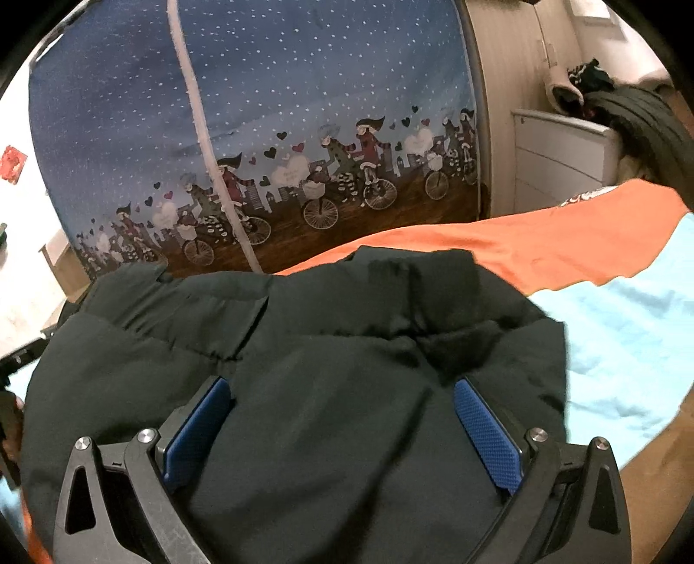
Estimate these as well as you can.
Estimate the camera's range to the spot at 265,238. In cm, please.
The z-distance from the camera to the spot at 265,238 is 70.0cm.
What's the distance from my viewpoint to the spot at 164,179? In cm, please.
Relative to the camera, the spot at 164,179 sits at a depth of 53.6cm.
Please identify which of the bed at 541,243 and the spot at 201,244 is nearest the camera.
Of the bed at 541,243 and the spot at 201,244, the camera is closer to the bed at 541,243.
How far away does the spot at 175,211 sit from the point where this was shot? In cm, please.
In this image, the depth of the spot at 175,211 is roughly 59.5cm.
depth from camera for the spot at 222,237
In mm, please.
In this image, the depth of the spot at 222,237 is roughly 670mm.
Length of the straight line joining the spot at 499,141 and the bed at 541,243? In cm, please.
As the crow flies, the spot at 499,141 to the bed at 541,243 is 73.2cm.
